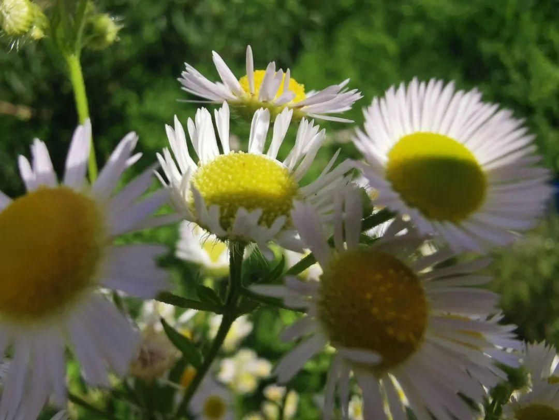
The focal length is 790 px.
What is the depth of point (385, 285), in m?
0.057
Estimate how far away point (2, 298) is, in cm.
5.3
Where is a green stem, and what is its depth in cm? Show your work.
Location: (223, 325)
Edges: (183, 416), (244, 245)
Size in the image = sqrt((244 - 183)^2 + (416 - 245)^2) = 182 px
Real size ≈ 1.5 cm
Distance = focal length * real size / size in the image = 790 * 1.5 / 182 = 6.5 cm
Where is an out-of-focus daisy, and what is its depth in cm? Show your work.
Location: (453, 165)
Edges: (367, 109), (537, 217)
Size in the image = sqrt((537 - 367)^2 + (217 - 109)^2) = 201 px
Real size ≈ 1.5 cm
Distance = focal length * real size / size in the image = 790 * 1.5 / 201 = 5.9 cm
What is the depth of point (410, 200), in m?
0.057
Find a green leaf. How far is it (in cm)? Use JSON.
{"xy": [183, 345], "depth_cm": 6.7}
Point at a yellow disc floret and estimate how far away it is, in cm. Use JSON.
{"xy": [373, 305], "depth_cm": 5.7}
